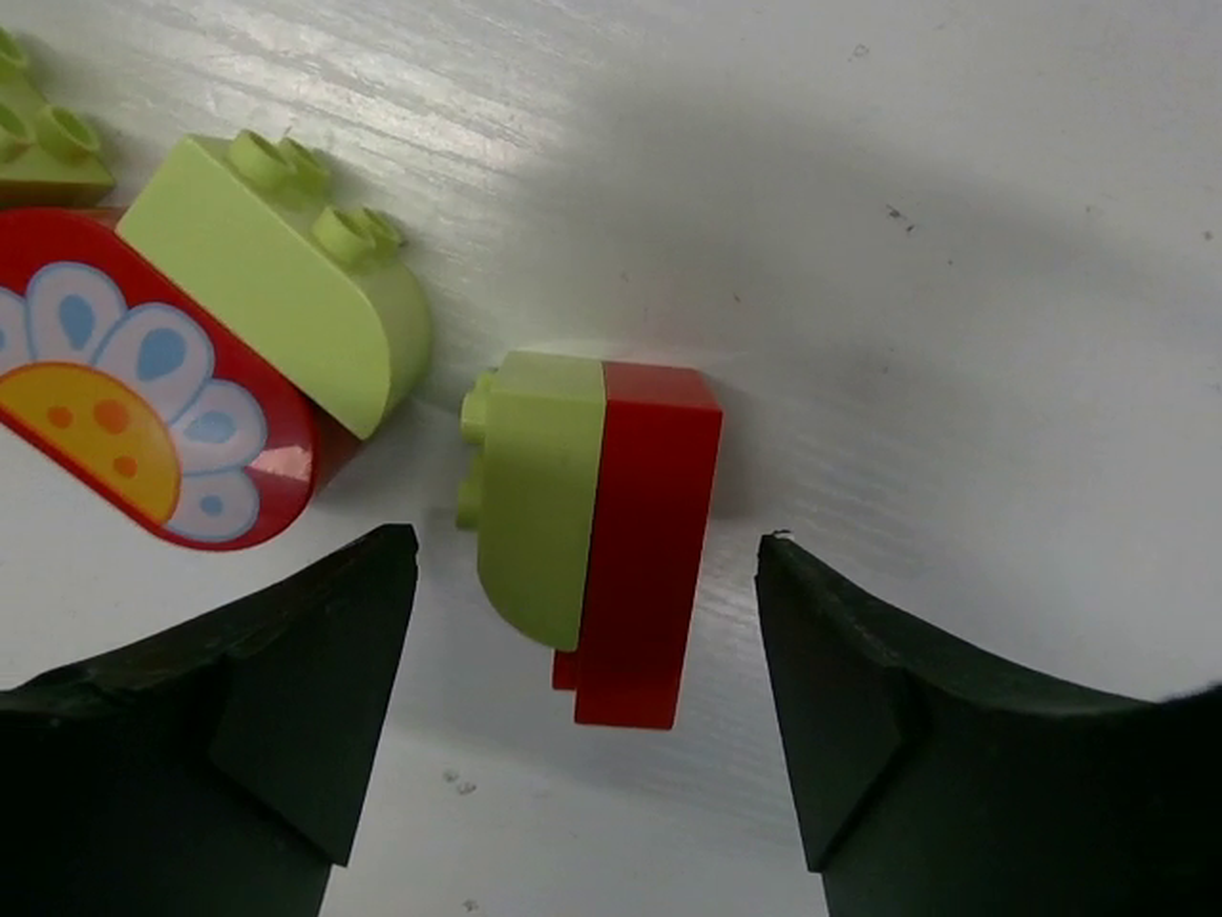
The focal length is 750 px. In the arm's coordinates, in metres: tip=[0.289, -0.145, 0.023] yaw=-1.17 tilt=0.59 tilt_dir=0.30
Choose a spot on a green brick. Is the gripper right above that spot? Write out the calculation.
Green brick: pixel (302, 276)
Spot straight below the gripper: (580, 549)
Offset right in the image ≈ -0.042 m
Offset up in the image ≈ 0.054 m
Image right, in the arm's axes = (cos(yaw), sin(yaw)) = (cos(-1.17), sin(-1.17)) = (0.390, -0.921)
Image up, in the arm's axes = (-sin(yaw), cos(yaw)) = (0.921, 0.390)
Move = offset right · image right + offset up · image up = -0.042 · (0.390, -0.921) + 0.054 · (0.921, 0.390) = (0.033, 0.060) m
Goal = tip + move = (0.289, -0.145) + (0.033, 0.060) = (0.322, -0.085) m
Length of the move = √(0.033² + 0.060²) = 0.068 m
Lined up (within 0.02 m)? 0.068 ≥ 0.02, so no
